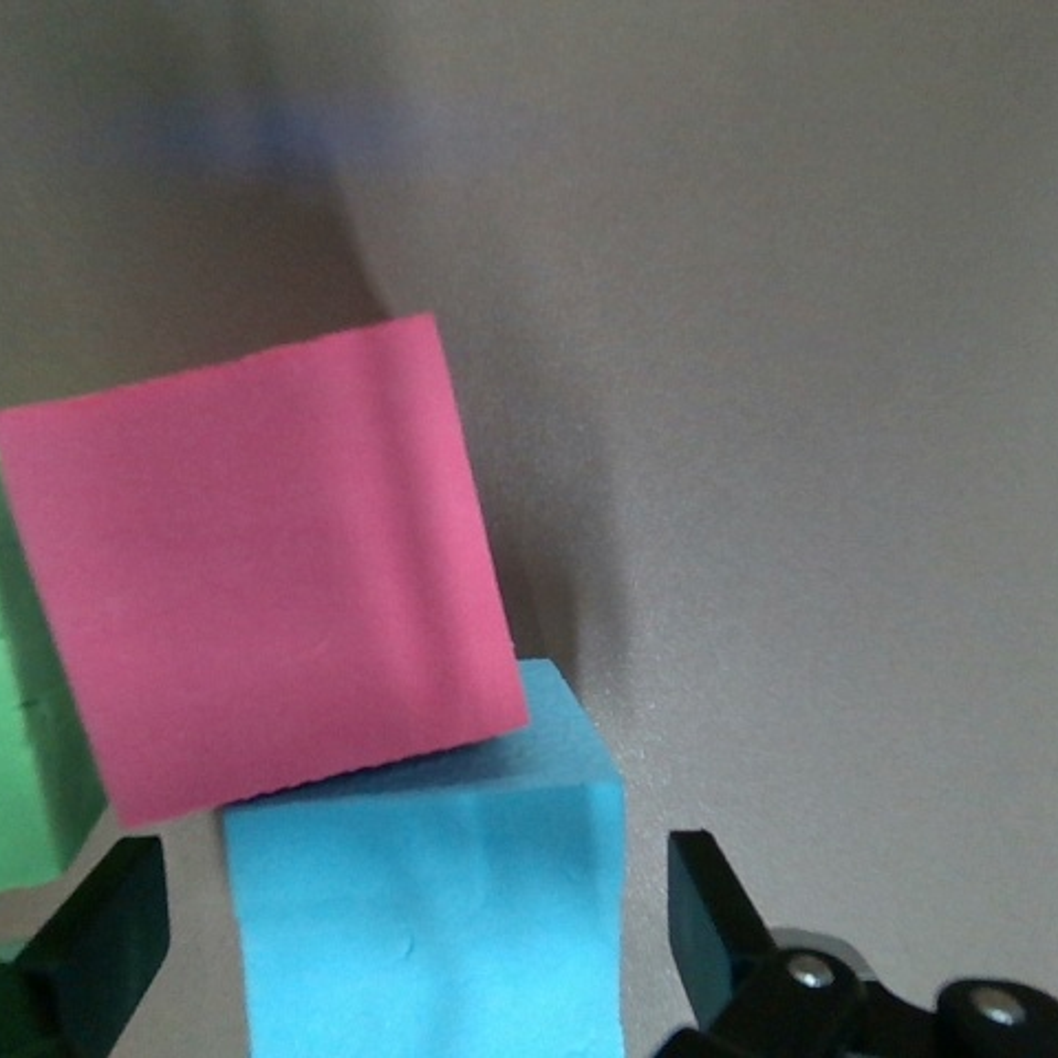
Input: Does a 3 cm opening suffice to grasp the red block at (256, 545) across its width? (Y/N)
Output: N
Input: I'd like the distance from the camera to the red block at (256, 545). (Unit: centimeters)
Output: The camera is 10.7 cm from the red block at (256, 545).
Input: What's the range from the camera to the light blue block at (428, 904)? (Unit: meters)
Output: Its depth is about 0.122 m.
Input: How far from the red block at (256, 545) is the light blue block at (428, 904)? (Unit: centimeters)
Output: roughly 5.8 cm
